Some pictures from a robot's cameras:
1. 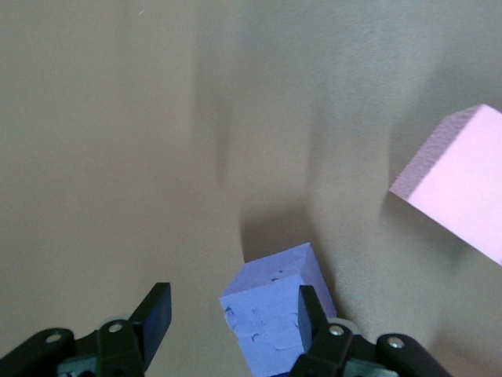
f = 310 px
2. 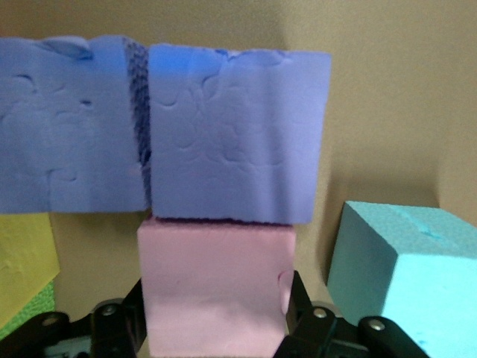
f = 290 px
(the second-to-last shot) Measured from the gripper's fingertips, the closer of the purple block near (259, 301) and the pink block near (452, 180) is the purple block.
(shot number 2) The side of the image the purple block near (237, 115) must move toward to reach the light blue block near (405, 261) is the right.
